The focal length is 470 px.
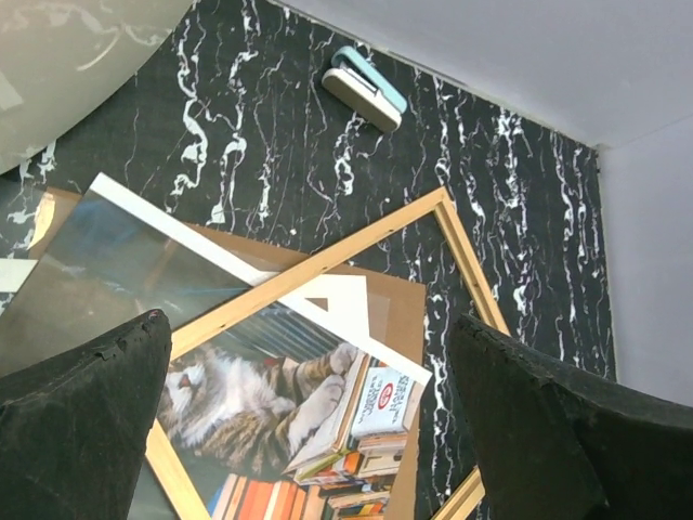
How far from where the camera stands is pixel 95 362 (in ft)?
0.314

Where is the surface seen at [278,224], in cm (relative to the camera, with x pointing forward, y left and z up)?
(46.7, 6.8, 3.5)

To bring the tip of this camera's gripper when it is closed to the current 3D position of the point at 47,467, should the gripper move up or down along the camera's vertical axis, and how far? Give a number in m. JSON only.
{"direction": "down", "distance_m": 0.017}

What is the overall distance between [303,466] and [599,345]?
0.549 metres

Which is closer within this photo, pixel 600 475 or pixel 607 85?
pixel 600 475

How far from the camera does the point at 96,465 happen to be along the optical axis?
0.095 meters

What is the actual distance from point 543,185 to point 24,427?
2.544 ft

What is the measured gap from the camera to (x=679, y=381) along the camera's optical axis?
2.475 feet

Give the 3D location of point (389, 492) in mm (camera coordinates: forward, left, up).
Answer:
(484, -44, -241)

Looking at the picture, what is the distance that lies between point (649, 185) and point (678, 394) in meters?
0.346

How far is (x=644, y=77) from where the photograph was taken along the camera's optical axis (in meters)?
0.695

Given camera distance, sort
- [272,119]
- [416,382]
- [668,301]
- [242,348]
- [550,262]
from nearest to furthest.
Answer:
[242,348] < [272,119] < [416,382] < [550,262] < [668,301]

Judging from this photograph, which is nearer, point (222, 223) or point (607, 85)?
point (222, 223)

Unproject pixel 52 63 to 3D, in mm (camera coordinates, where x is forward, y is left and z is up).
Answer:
(233, 153, 102)

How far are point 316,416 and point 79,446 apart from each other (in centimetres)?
38.2

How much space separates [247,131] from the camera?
0.465m

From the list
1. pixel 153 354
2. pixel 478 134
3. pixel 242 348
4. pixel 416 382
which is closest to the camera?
pixel 153 354

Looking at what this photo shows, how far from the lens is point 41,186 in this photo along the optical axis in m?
0.350

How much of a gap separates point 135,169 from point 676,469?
41.6 centimetres

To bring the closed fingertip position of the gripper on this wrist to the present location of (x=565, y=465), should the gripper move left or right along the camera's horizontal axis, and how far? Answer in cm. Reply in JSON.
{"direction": "right", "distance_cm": 5.0}

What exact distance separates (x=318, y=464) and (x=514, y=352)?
0.384m

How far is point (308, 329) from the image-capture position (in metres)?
0.463

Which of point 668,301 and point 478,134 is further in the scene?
point 668,301

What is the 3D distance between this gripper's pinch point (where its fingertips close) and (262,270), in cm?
30.6

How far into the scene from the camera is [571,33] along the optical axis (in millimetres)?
605

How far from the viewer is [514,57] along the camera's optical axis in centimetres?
64.6

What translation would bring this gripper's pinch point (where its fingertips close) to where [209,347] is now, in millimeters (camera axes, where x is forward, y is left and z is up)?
(255, 109, -57)
